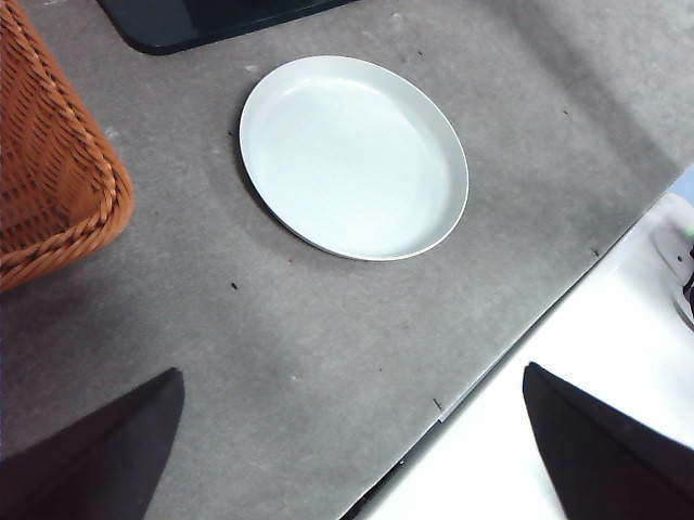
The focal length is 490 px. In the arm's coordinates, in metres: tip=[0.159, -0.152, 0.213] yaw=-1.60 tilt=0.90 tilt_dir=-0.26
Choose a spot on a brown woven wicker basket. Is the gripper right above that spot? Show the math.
Brown woven wicker basket: pixel (66, 189)
Spot straight below the gripper: (264, 470)
Error right in the picture ≈ -0.131 m
Error up in the picture ≈ 0.142 m
Picture right, in the arm's axes = (cos(yaw), sin(yaw)) = (cos(-1.60), sin(-1.60)) = (-0.029, -1.000)
Picture up, in the arm's axes = (-sin(yaw), cos(yaw)) = (1.000, -0.029)
Move = error right × picture right + error up × picture up = -0.131 × (-0.029, -1.000) + 0.142 × (1.000, -0.029) = (0.146, 0.127) m
New position = tip + move = (0.159, -0.152) + (0.146, 0.127) = (0.305, -0.025) m
Length of the move = √(0.146² + 0.127²) = 0.194 m
Lined up (within 0.02 m)? 0.194 ≥ 0.02, so no
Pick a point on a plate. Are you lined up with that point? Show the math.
Plate: pixel (352, 156)
Spot straight below the gripper: (264, 470)
Error right in the picture ≈ 0.048 m
Error up in the picture ≈ 0.235 m
Picture right, in the arm's axes = (cos(yaw), sin(yaw)) = (cos(-1.60), sin(-1.60)) = (-0.029, -1.000)
Picture up, in the arm's axes = (-sin(yaw), cos(yaw)) = (1.000, -0.029)
Move = error right × picture right + error up × picture up = 0.048 × (-0.029, -1.000) + 0.235 × (1.000, -0.029) = (0.234, -0.055) m
New position = tip + move = (0.159, -0.152) + (0.234, -0.055) = (0.393, -0.207) m
Length of the move = √(0.234² + (-0.055)²) = 0.240 m
Lined up (within 0.02 m)? 0.240 ≥ 0.02, so no
